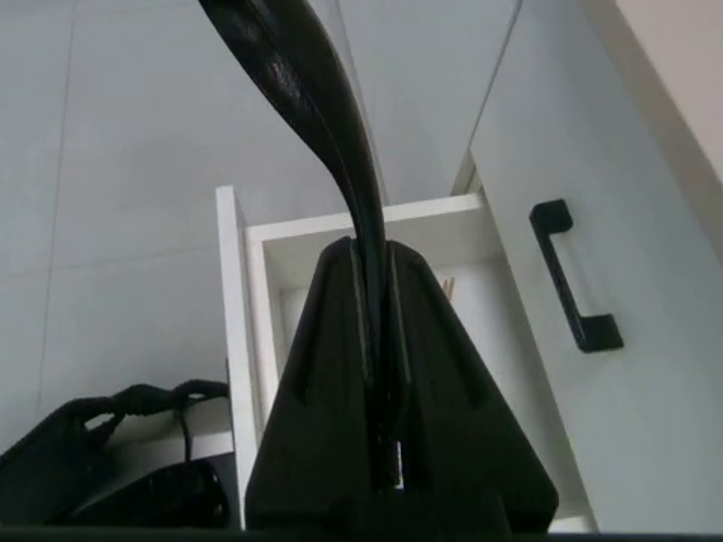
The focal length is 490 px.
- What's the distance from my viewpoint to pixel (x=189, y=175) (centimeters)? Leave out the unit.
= 110.8
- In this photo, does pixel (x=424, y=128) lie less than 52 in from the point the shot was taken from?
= Yes
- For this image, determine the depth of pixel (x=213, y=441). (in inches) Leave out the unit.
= 27.4
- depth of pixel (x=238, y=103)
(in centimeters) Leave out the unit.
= 118.8
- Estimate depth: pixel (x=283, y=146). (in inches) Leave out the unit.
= 44.6
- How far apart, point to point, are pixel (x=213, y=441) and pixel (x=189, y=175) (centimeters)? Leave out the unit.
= 65.2
